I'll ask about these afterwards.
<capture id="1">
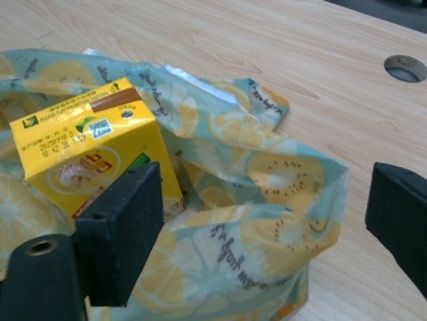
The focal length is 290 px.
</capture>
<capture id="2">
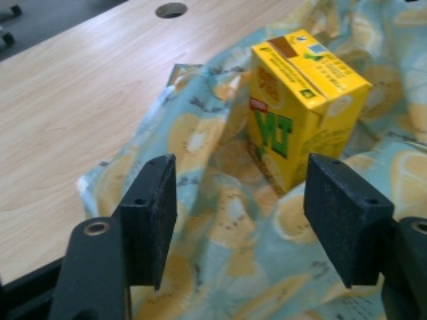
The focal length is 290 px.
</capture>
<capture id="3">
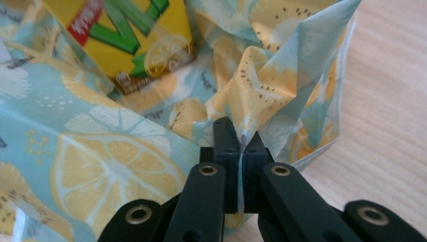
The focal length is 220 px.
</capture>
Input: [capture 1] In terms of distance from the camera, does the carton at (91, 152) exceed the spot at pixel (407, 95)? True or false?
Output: false
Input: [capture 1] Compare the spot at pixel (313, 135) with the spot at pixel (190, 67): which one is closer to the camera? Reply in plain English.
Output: It's the spot at pixel (313, 135).
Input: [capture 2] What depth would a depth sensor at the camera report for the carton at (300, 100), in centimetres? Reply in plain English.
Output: Depth: 15.3 cm.
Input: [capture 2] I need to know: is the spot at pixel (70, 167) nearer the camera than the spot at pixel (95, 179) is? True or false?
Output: false
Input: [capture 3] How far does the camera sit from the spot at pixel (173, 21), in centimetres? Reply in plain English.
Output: About 15.6 cm from the camera.
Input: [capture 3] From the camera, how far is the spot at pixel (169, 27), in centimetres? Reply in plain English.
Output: 15.7 cm.
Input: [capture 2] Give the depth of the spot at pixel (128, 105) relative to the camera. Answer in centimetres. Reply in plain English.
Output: Depth: 31.8 cm.
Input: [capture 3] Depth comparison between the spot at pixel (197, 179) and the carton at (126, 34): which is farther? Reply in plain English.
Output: I think the carton at (126, 34).
